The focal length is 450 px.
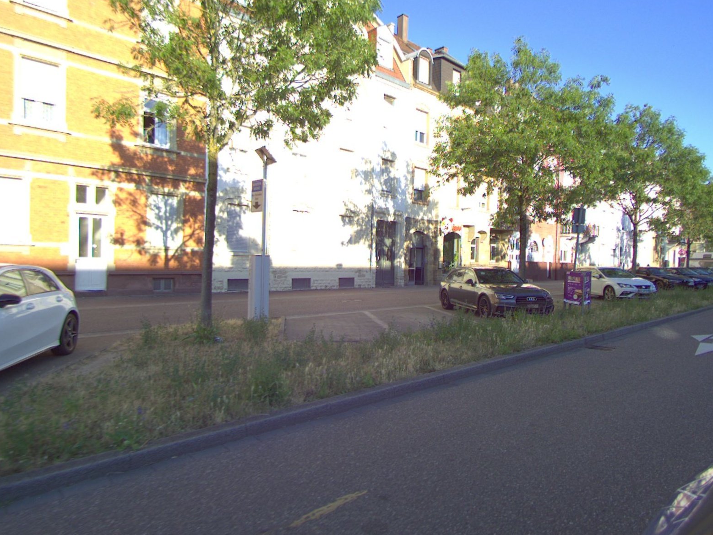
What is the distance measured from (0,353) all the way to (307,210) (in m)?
16.4

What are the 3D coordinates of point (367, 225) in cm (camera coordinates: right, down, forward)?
(55, -210, 2351)

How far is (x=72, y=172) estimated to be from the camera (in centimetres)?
1419

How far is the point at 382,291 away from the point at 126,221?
11190 mm

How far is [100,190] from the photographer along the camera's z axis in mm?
15974

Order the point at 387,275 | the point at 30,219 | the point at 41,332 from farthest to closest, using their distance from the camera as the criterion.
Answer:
the point at 387,275
the point at 30,219
the point at 41,332

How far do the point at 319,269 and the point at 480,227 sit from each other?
43.1 ft

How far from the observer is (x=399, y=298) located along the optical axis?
18.1 metres

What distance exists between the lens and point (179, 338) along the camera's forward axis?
25.0ft

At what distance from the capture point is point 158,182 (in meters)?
16.1

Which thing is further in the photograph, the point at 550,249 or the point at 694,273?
the point at 550,249

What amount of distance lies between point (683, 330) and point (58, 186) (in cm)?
1809

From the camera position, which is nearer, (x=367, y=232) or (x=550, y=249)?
(x=367, y=232)

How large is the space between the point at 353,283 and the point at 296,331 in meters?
13.3

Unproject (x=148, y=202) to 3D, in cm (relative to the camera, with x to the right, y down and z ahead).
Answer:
(-752, -225, 1595)

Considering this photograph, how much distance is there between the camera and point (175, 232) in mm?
16839

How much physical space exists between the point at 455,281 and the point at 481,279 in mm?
1556

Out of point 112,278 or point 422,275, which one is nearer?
point 112,278

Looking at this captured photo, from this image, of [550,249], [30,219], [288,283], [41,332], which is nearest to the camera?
[41,332]

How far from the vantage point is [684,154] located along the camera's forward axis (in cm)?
2387

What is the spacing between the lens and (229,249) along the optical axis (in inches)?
729

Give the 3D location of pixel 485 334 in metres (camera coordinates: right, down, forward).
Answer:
(2.29, 1.16, 8.35)

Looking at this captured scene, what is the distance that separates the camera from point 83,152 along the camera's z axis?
14410mm
